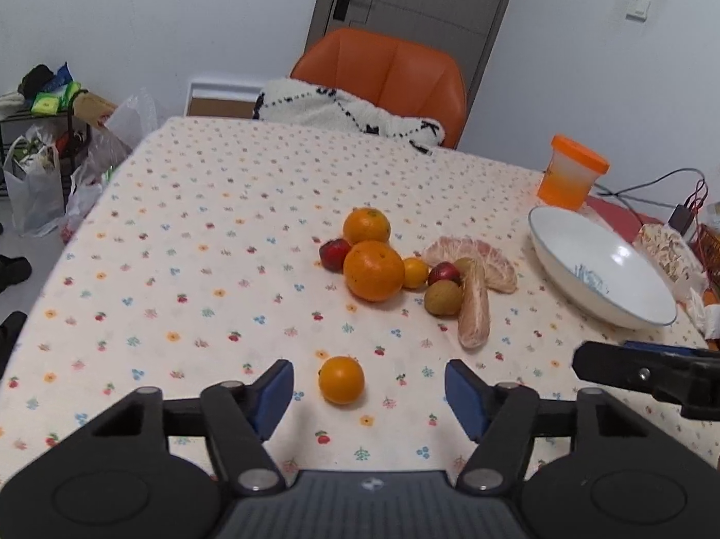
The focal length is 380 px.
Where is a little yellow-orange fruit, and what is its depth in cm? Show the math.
Pixel: (415, 271)
Opposite edges: (416, 256), (416, 289)
Apparent size = 289 - 256 = 33 px
True size: about 2.5 cm
Distance from the camera = focal length * true size / apparent size = 380 * 2.5 / 33 = 28.8 cm
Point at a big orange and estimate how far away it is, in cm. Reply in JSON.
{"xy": [374, 271], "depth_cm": 25.2}
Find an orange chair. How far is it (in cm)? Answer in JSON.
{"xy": [391, 67], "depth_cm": 94.3}
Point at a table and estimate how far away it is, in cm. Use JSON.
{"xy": [180, 221], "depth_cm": 28.4}
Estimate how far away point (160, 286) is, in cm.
22.5
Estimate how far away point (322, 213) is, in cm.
34.9
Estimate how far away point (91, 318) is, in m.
0.188
